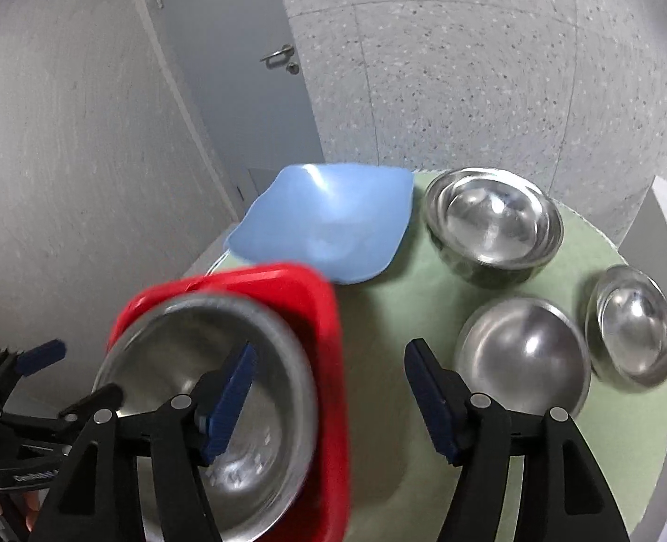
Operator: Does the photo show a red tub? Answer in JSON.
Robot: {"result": true}
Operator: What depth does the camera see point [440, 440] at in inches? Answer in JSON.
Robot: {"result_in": 2.9}
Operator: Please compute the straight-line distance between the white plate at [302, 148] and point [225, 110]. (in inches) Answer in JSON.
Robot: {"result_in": null}
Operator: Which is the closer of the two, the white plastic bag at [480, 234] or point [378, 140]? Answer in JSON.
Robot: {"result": null}
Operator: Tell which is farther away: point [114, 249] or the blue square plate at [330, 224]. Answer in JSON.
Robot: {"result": "point [114, 249]"}
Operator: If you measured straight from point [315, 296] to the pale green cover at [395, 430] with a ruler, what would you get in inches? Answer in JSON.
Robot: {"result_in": 5.0}
